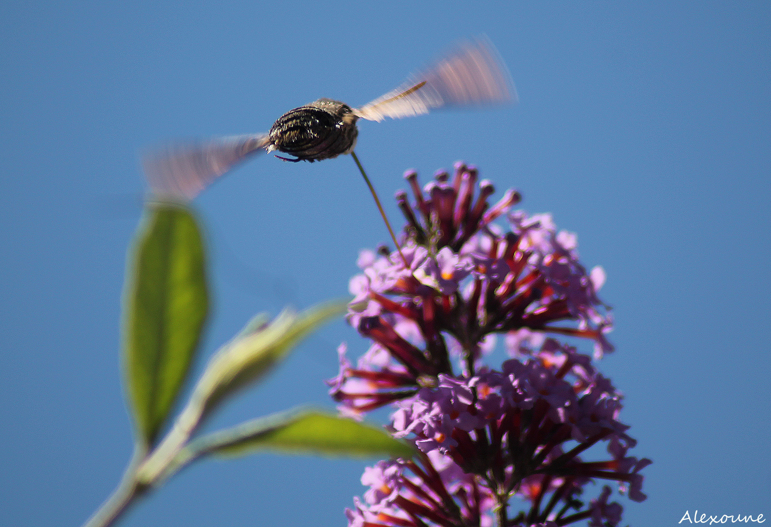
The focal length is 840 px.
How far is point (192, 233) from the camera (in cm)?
10.1
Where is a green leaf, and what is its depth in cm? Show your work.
Position in the image: (162, 314)
Edges: (148, 445), (174, 205)
Size in pixels = sqrt((174 - 148)**2 + (445 - 205)**2) = 241 px
Actual size ~ 2.9 cm
Depth = focal length * actual size / size in pixels = 840 * 2.9 / 241 = 10.1 cm
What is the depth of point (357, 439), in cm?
9.3
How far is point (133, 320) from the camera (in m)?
0.100
